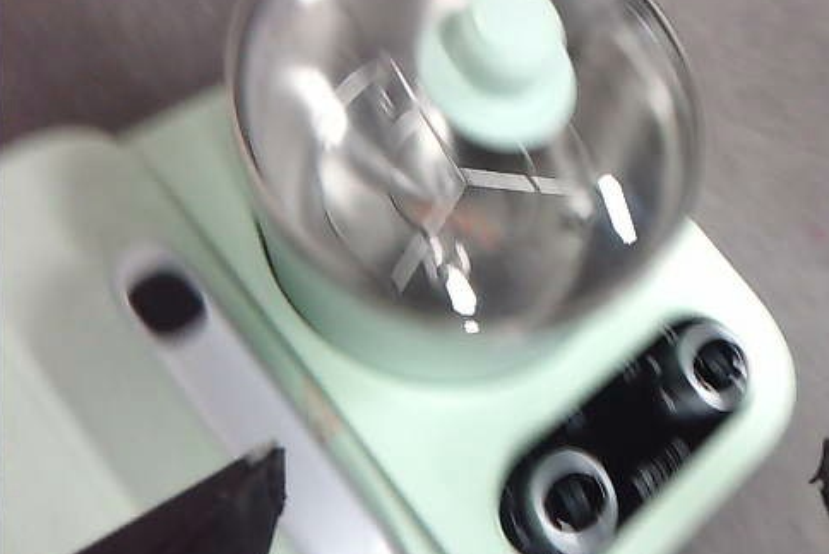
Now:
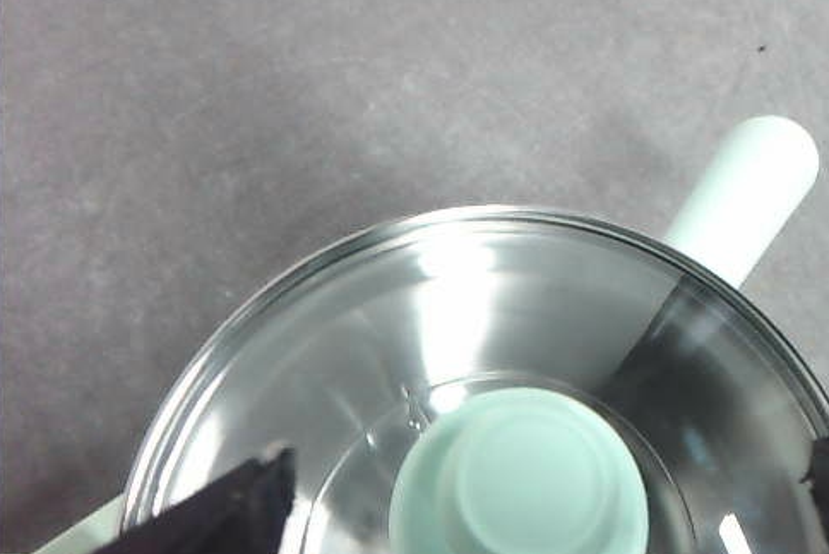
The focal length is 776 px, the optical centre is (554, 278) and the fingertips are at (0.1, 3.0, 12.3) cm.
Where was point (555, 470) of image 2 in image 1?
[529, 19]
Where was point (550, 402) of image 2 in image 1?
out of view
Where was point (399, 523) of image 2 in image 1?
[428, 60]
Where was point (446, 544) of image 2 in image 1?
[459, 72]
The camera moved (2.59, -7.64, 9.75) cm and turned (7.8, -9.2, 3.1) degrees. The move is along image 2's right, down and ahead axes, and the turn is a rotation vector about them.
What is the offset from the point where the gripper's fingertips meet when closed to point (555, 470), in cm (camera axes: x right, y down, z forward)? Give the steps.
In image 1: (529, 19)
Lens distortion: small
Corrected for the turn = (529, 19) rotated by (-7.8, 9.2, -3.1) degrees = (642, 129)
Disparity in y = 129 - 470 = -341 px
Pixels from centre = 129 - 278 = -149 px
Depth = (focal length * move down - pixels from centre * move ahead) / disparity = (776 * (-7.64) - (-149) * 9.75) / (-341) = (-5928.64 - (-1452.75)) / (-341) = -4475.89 / (-341) = 13.1 cm
Right of the camera = (x - centre x) * depth / focal length = (555 - 554) * 13.1 / 776 = 0.0 cm
Down from the camera = (y - centre y) * depth / focal length = (470 - 278) * 13.1 / 776 = 3.2 cm
Offset = (right, down, depth) - fingertips = (0.0, 3.2, 13.1) - (0.1, 3.0, 12.3) = (-0.1, 0.2, 0.8) cm
Between the fingers? maybe
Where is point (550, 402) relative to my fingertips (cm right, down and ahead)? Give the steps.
In image 1: out of view, so can't triangulate
Estimated depth: about 13.7 cm
Right of the camera = (x - centre x) * depth / focal length = (550 - 554) * 13.7 / 776 = -0.1 cm
Down from the camera = (y - centre y) * depth / focal length = (402 - 278) * 13.7 / 776 = 2.2 cm
Offset = (right, down, depth) - fingertips = (-0.1, 2.2, 13.7) - (0.1, 3.0, 12.3) = (-0.2, -0.8, 1.4) cm
Between the fingers? no
